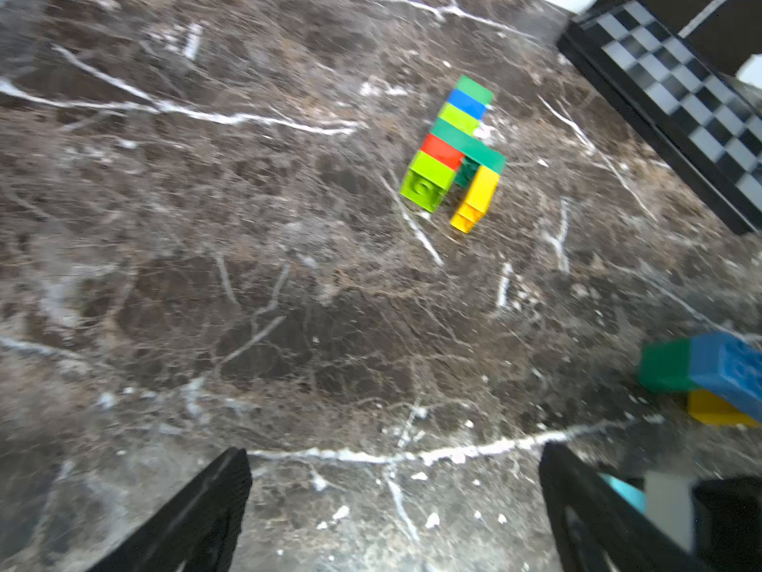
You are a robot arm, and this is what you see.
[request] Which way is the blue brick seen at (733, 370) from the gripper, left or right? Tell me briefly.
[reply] Looks like right.
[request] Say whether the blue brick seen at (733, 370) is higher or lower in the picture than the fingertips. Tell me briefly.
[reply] In the picture, the blue brick seen at (733, 370) appears higher than the fingertips.
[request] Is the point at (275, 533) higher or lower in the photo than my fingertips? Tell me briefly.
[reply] The point at (275, 533) is lower in the photo.
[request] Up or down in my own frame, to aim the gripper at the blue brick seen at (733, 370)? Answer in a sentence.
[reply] Shift down.
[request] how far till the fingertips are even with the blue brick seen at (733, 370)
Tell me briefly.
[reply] About 9.1 cm.
